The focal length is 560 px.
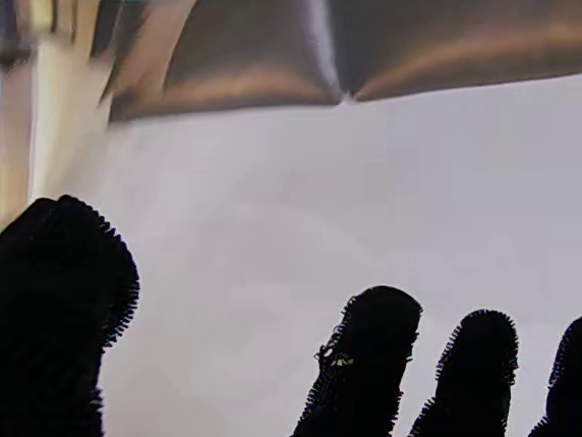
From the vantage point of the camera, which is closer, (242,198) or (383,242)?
(383,242)

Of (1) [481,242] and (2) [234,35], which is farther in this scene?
(2) [234,35]

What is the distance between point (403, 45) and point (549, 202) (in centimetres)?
21.0

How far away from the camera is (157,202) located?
764 mm

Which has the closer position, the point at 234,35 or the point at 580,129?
the point at 580,129

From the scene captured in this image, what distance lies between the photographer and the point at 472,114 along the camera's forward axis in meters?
0.447

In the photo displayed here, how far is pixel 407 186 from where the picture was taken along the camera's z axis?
491 mm

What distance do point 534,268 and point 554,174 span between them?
0.071 meters

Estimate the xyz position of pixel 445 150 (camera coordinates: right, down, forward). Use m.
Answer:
(0.133, -0.059, 0.464)

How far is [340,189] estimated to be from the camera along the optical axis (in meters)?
0.550

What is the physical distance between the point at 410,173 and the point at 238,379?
30.9 cm

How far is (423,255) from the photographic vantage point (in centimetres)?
46.9

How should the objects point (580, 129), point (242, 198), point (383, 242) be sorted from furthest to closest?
point (242, 198)
point (383, 242)
point (580, 129)

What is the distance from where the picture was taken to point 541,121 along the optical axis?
397mm

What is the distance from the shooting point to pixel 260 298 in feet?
2.037

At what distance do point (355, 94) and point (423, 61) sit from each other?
0.265ft

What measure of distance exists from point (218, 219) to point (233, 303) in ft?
0.328

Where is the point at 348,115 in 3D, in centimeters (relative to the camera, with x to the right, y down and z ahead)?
(5.9, -10.1, 55.0)

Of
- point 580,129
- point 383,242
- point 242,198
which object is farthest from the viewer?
point 242,198

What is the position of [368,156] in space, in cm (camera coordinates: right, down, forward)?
(7.6, -5.9, 52.7)

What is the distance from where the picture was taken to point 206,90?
0.708 m

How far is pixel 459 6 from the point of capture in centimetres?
46.6

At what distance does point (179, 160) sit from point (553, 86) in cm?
47.4
